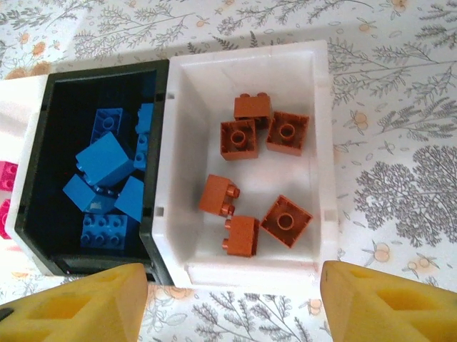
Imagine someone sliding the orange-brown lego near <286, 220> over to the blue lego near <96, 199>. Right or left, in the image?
left
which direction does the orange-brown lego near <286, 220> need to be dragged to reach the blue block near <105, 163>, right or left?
left
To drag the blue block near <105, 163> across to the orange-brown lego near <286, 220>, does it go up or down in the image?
down
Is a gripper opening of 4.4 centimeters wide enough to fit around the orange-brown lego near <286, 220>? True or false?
true
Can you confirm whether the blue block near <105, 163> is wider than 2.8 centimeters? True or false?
true
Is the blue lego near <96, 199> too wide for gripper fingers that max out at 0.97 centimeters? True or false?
true
